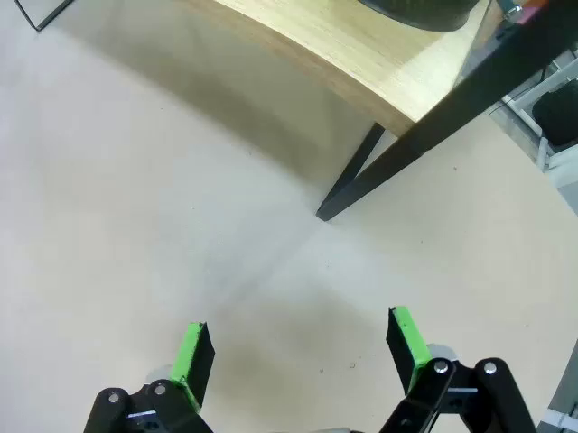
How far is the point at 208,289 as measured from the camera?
0.243 meters

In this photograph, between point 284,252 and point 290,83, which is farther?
point 290,83

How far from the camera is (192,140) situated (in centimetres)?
26.2

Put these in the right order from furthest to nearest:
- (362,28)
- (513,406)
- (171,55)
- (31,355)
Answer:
(171,55), (31,355), (362,28), (513,406)

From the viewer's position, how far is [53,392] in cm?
20.5

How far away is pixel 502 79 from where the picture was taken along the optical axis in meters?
0.070

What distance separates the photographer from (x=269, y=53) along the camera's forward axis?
0.286 metres

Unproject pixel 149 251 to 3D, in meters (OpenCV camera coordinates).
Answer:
(-0.111, 0.022, 0.241)

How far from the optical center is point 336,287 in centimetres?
25.5

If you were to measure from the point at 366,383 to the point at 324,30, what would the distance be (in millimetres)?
254

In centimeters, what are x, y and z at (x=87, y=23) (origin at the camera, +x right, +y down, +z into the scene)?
(-23.3, -22.9, 27.0)

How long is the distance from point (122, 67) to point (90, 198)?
0.445 ft

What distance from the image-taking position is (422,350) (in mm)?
101

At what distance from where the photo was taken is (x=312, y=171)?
0.270 metres

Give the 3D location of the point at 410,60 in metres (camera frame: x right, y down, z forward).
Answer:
(0.049, -0.066, 0.114)

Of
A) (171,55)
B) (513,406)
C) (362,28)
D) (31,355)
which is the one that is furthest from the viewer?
(171,55)

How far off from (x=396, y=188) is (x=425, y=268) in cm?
7.6

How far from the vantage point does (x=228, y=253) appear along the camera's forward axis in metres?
0.249

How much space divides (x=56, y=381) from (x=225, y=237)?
0.676 ft

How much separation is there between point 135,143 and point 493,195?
0.351 meters

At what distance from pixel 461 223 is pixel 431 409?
0.824 feet

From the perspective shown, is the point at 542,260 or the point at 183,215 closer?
the point at 183,215
